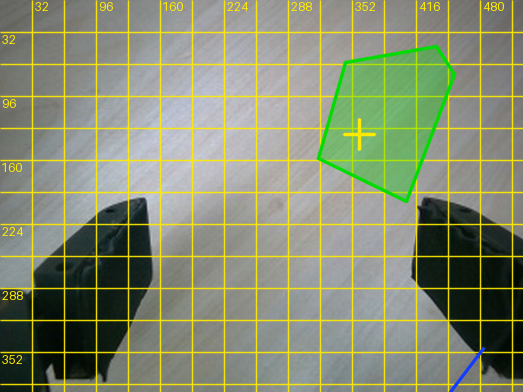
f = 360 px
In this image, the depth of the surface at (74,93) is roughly 5.3 inches.
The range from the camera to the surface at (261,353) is 5.4 inches.
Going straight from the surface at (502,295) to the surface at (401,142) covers 4.1 inches.
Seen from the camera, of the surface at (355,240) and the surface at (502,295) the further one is the surface at (355,240).
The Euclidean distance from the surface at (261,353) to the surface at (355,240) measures 2.4 inches.
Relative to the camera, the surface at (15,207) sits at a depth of 4.9 inches.
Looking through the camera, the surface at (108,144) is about 5.3 inches away.
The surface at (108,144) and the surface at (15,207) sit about 1.6 inches from each other.
